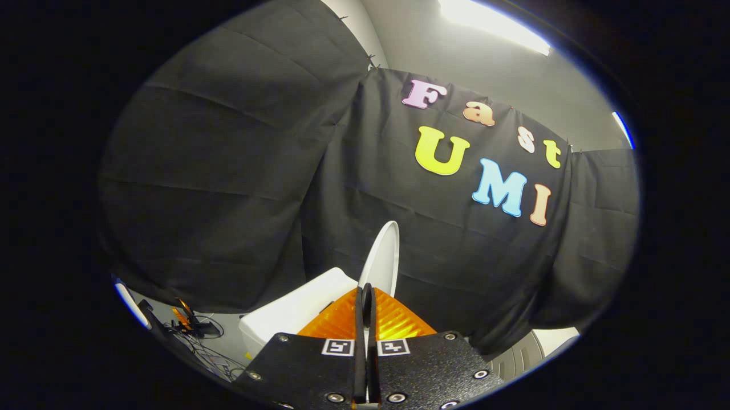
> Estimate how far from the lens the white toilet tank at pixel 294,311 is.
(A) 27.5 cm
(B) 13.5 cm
(A)
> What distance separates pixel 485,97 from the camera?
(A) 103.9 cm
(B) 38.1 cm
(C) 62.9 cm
(A)
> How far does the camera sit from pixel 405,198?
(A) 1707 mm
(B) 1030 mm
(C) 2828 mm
(B)
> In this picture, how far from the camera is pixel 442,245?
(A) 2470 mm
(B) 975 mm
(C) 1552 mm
(B)
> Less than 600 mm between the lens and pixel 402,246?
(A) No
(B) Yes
(A)
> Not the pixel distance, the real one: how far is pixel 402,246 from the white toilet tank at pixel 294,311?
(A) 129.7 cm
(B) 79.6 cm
(B)
